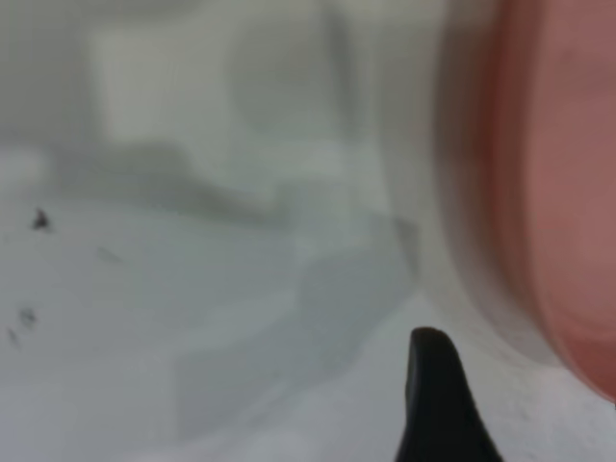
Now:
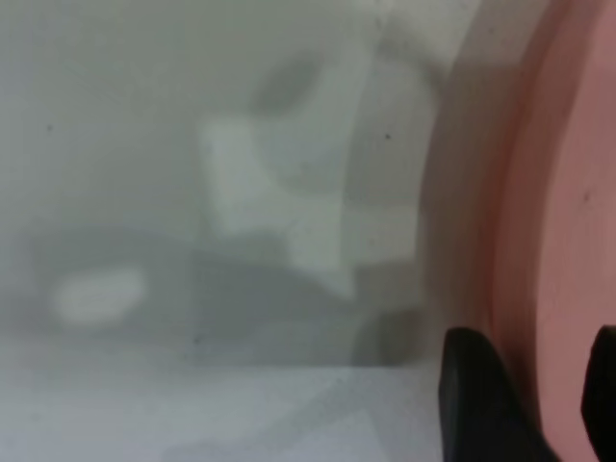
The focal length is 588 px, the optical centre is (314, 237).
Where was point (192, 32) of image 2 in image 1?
out of view
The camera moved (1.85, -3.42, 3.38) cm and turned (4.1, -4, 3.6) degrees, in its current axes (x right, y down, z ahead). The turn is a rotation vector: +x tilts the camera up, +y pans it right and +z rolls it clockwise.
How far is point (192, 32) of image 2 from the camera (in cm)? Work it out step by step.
In image 1: out of view, so can't triangulate
Estimated depth ≈ 10.4 cm
